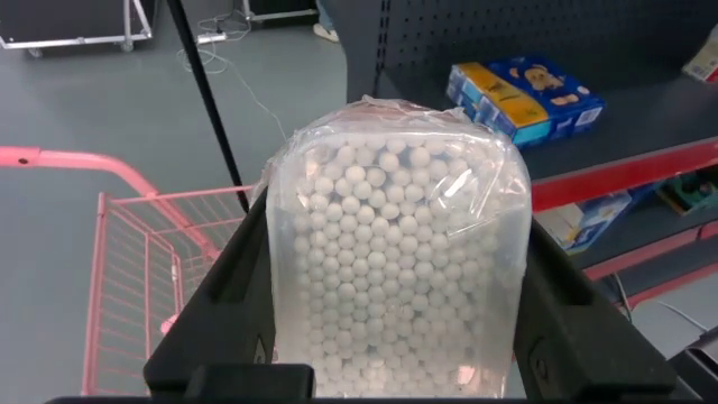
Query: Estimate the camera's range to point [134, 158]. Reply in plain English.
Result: Relative to the camera, point [134, 158] sits at a depth of 1.65 metres.
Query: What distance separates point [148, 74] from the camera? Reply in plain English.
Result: Looking through the camera, point [148, 74] is about 2.00 metres away.
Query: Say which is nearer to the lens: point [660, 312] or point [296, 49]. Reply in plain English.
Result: Between point [296, 49] and point [660, 312], the nearer to the camera turns out to be point [660, 312].
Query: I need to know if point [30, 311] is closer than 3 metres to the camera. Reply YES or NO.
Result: YES
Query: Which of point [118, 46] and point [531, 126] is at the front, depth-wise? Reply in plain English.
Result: Comparing how far point [118, 46] and point [531, 126] are from the camera, the nearer is point [531, 126].
